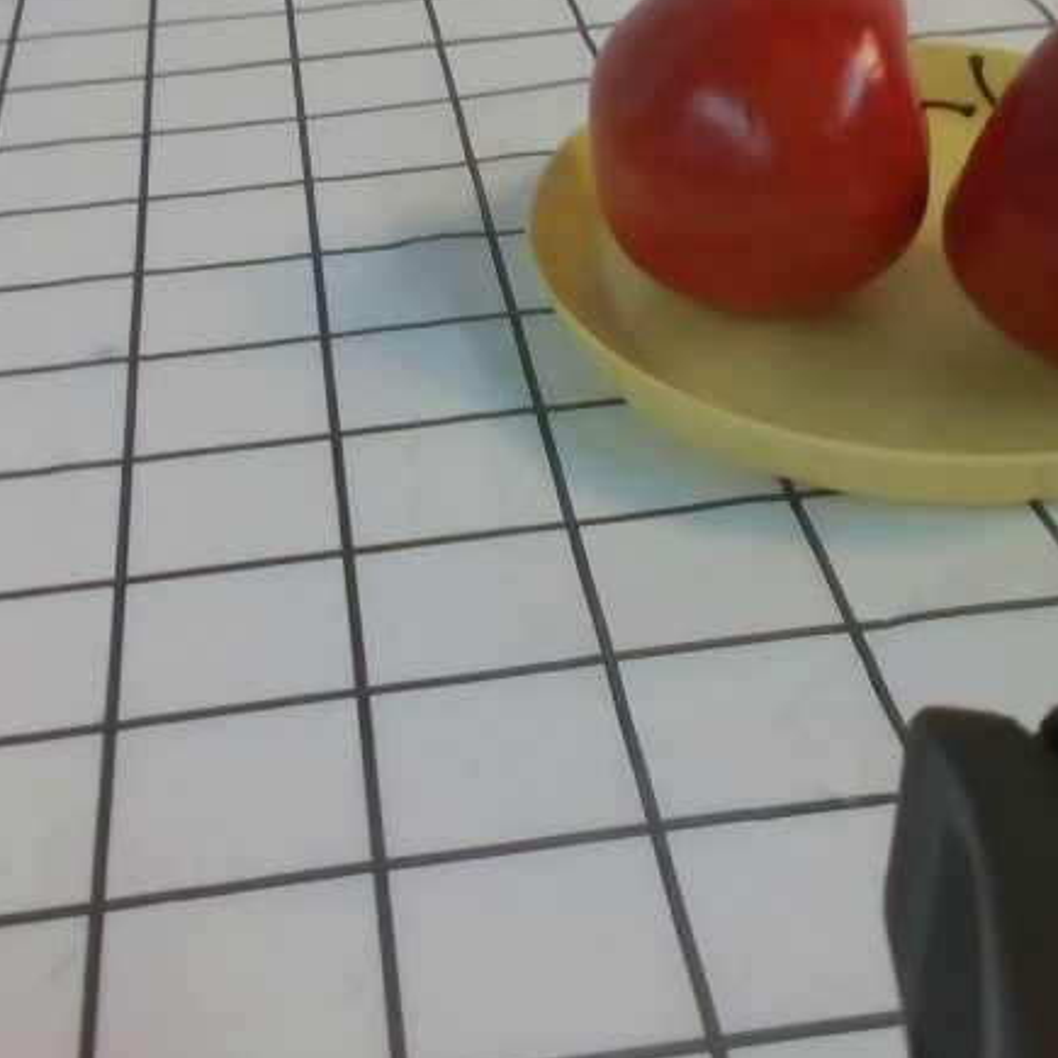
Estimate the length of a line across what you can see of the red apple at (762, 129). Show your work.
Actual span ≈ 7.1 cm
Opposite edges: (592, 157), (918, 104)
Span in the image = √((918 - 592)² + (157 - 104)²) = 330 px
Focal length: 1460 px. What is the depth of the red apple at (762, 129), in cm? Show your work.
Depth = focal length × actual span / span in the image = 1460 × 7.1 / 330 = 31.4 cm
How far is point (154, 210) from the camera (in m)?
0.42
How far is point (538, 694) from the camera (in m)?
0.28
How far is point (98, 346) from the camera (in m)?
0.37
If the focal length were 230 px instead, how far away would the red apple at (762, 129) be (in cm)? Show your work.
Depth = focal length × actual span / span in the image = 230 × 7.1 / 330 = 4.9 cm
